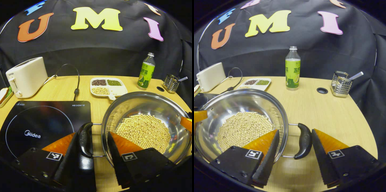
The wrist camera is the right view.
Determine whether the bottle located at x=292, y=69 is narrower than 3 cm.
[1] No
[2] Yes
[1] No
For this image, determine the depth of the bottle located at x=292, y=69.
[1] 60 cm
[2] 33 cm
[2] 33 cm
